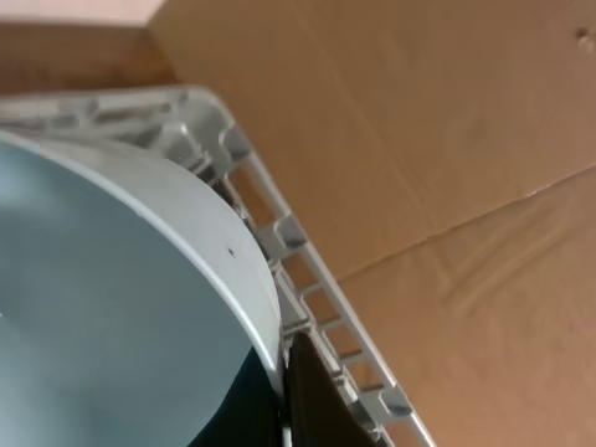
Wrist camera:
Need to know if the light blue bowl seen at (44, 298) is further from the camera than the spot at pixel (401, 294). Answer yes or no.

No.

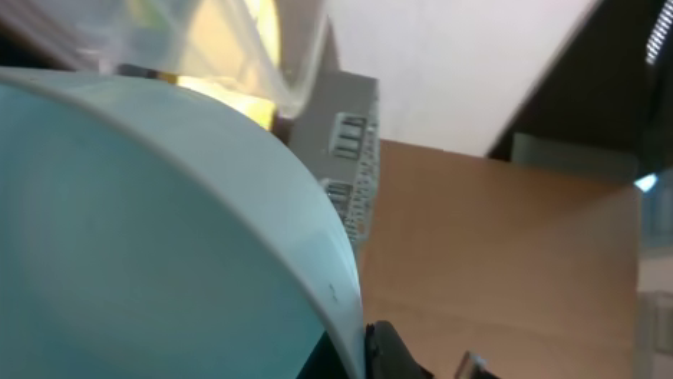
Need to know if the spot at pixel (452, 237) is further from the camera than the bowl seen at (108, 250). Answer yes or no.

Yes.

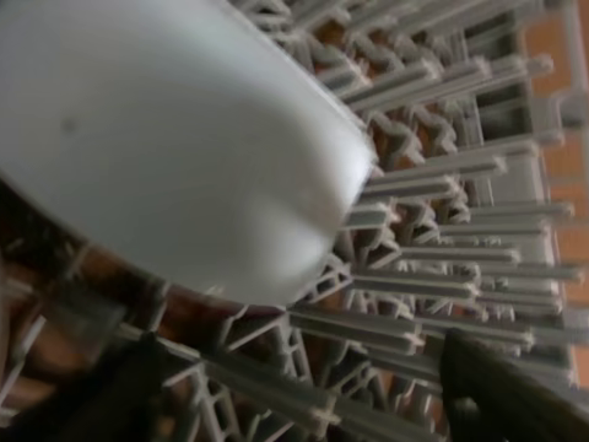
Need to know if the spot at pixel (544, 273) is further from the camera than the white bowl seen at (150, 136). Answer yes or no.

Yes.

